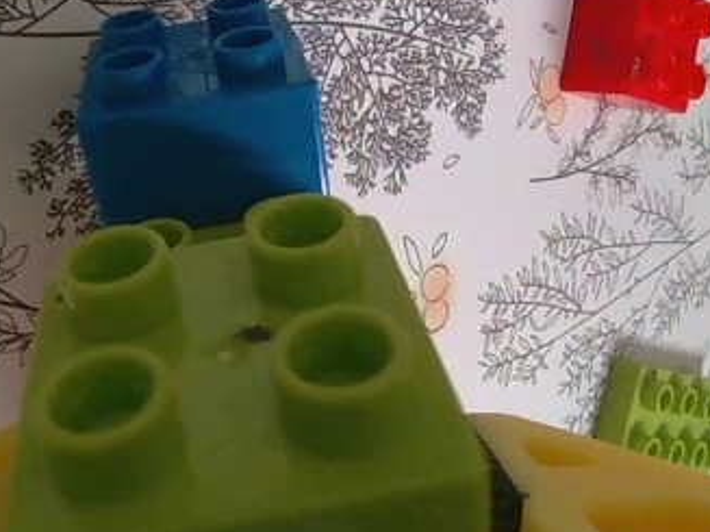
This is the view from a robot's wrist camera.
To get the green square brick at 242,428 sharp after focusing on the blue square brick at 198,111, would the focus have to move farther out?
no

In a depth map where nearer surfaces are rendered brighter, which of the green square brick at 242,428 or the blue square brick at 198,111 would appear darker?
the blue square brick

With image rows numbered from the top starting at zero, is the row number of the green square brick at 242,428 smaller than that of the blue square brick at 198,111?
no

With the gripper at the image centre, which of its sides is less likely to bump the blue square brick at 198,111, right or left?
right

